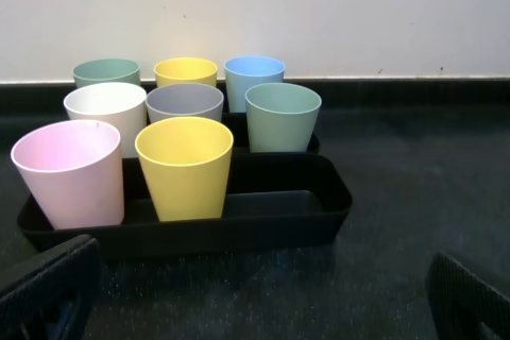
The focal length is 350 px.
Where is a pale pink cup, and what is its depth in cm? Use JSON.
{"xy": [66, 156], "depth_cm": 27.9}
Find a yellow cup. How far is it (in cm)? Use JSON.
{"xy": [184, 145], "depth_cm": 29.6}
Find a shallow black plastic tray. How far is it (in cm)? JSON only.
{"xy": [288, 198], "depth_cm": 34.4}
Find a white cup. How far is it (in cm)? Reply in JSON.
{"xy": [106, 102], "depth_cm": 35.4}
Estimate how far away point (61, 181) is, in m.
0.230
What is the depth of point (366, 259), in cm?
28.5
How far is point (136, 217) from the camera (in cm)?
31.9
